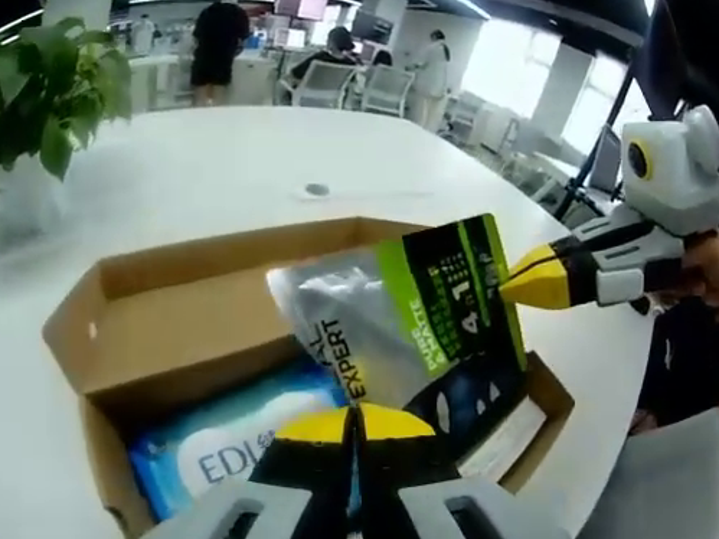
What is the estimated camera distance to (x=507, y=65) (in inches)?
155.34

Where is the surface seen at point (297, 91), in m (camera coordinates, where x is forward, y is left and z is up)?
(2.150, 0.501, 1.452)

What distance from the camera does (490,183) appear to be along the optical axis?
80.4 centimetres

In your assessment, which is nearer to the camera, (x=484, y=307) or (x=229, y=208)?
(x=484, y=307)

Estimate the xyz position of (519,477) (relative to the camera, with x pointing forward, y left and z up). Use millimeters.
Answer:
(137, -100, -129)

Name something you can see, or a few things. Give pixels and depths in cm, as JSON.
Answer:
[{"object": "blue packet", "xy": [229, 440], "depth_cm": 15.3}, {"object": "silver-and-green pouch", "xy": [425, 324], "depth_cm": 15.9}]

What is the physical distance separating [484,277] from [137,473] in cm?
25.7

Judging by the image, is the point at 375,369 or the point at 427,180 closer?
the point at 375,369

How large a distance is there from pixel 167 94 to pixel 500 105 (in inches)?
192.20

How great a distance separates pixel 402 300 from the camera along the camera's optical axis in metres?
0.155

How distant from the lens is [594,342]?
38.6cm

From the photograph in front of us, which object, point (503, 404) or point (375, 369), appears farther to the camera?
point (503, 404)

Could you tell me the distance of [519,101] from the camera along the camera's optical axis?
402.1cm

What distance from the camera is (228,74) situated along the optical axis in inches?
81.94

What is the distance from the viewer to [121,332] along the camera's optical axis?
16.1 cm

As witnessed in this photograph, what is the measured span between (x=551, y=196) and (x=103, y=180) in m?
2.643

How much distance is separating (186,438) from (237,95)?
2.987 m

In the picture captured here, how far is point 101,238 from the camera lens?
0.286m
